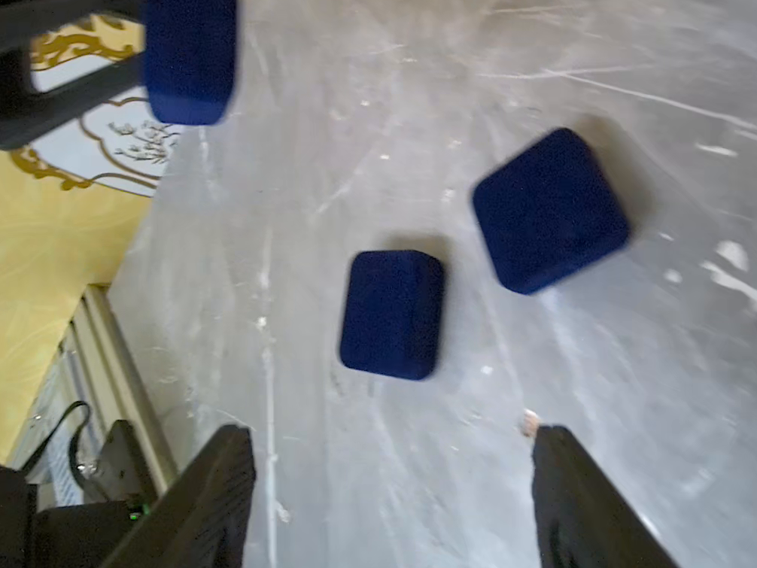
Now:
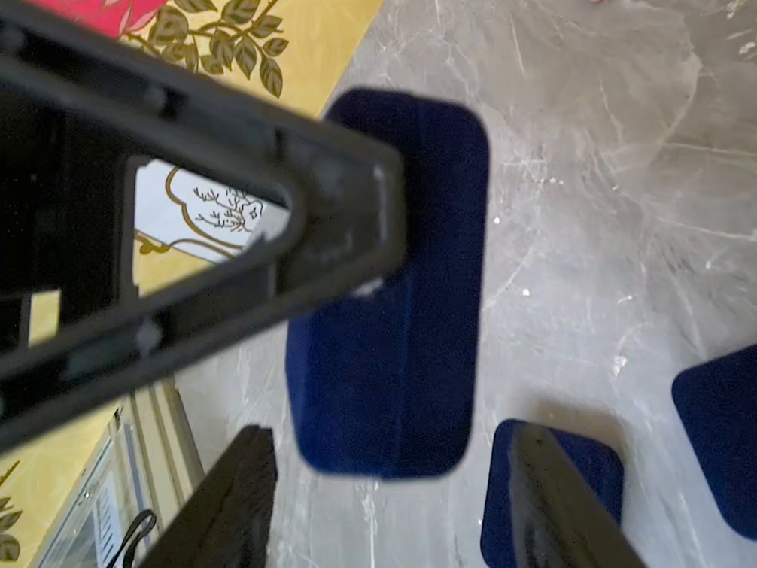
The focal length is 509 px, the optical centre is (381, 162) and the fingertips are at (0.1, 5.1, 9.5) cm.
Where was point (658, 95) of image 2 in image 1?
out of view
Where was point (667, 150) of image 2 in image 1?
[489, 16]
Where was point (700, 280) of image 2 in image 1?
[506, 116]
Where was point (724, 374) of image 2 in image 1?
[503, 175]
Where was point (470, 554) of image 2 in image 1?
[339, 368]
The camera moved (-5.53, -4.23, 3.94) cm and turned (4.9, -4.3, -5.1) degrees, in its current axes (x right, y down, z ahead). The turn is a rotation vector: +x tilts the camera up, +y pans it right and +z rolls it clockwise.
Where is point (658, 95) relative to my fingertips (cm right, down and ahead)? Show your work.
Same point in image 1: out of view, so can't triangulate
Estimated depth ~ 28.0 cm
Right of the camera ~ 15.2 cm
Down from the camera ~ -3.4 cm
Offset = (right, down, depth) - fingertips = (15.2, -3.4, 28.0) - (0.1, 5.1, 9.5) = (15.1, -8.5, 18.5) cm
Between the fingers? no
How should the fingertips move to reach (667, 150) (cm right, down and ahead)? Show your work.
Same point in image 1: (489, 16)
Lens distortion: small
Corrected for the turn = (489, 16) rotated by (-4.9, 4.3, 5.1) degrees = (538, 71)
Parallax in x = 538 - 667 = -129 px
Pixels from centre = 538 - 381 = 157 px
Depth = (focal length * move right - pixels from centre * move ahead) / parallax = (509 * (-5.53) - 157 * 3.94) / (-129) = (-2814.77 - 618.58) / (-129) = -3433.35 / (-129) = 26.6 cm
Right of the camera = (x - centre x) * depth / focal length = (667 - 381) * 26.6 / 509 = 14.9 cm
Down from the camera = (y - centre y) * depth / focal length = (150 - 162) * 26.6 / 509 = -0.6 cm
Offset = (right, down, depth) - fingertips = (14.9, -0.6, 26.6) - (0.1, 5.1, 9.5) = (14.8, -5.7, 17.1) cm
Between the fingers? no
